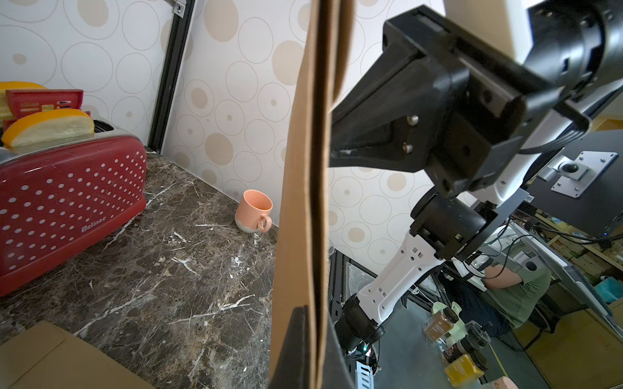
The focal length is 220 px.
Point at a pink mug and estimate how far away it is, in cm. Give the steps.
Position in the image: (254, 210)
Edge pixels: (236, 211), (270, 212)
Span in the image = √((270 − 236)² + (212 − 211)²) = 34 px
True span ≈ 10.1 cm
Depth = focal length × true span / span in the image = 220 × 10.1 / 34 = 65.4 cm
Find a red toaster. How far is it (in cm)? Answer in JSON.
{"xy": [67, 202], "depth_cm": 32.3}
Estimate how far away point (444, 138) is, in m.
0.13
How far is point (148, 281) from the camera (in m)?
0.41
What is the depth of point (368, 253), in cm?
79.6
